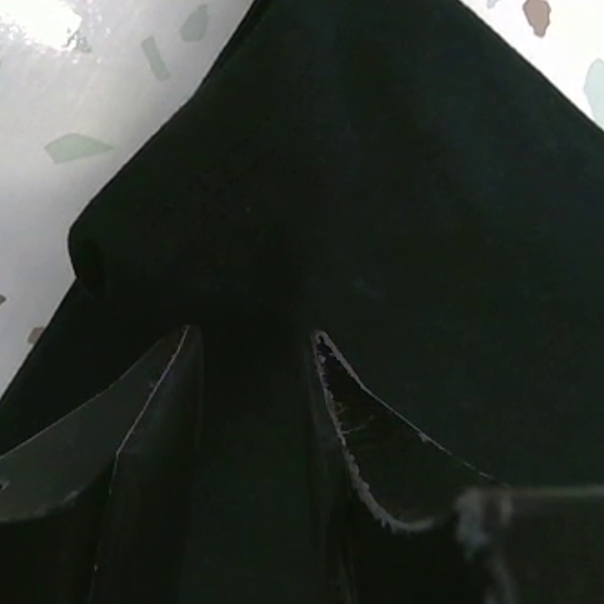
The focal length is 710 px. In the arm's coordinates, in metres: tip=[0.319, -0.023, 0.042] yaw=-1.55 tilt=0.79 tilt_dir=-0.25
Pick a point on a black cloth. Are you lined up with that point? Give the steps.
Black cloth: at (375, 181)
Spot straight below the gripper: (224, 316)
Gap right in the picture ≈ 0.039 m
Gap up in the picture ≈ 0.033 m
Picture right, in the arm's axes = (cos(yaw), sin(yaw)) = (cos(-1.55), sin(-1.55)) = (0.021, -1.000)
Picture up, in the arm's axes = (-sin(yaw), cos(yaw)) = (1.000, 0.021)
Move = gap right × picture right + gap up × picture up = 0.039 × (0.021, -1.000) + 0.033 × (1.000, 0.021) = (0.034, -0.038) m
Goal = tip + move = (0.319, -0.023) + (0.034, -0.038) = (0.353, -0.061) m
Length of the move = √(0.034² + (-0.038)²) = 0.051 m
Lined up (within 0.02 m)? 0.051 ≥ 0.02, so no
